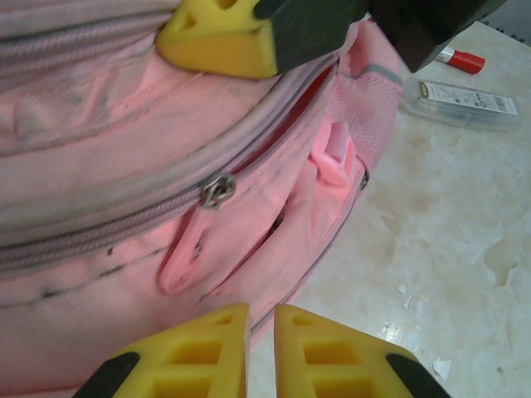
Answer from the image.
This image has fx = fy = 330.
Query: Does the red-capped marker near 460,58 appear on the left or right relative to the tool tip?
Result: right
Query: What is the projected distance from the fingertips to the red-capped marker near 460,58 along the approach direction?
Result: 34.3 cm
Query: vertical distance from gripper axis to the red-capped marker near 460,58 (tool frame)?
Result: 5.7 cm up
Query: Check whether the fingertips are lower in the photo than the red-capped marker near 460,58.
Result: yes
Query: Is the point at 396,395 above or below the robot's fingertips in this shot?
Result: below
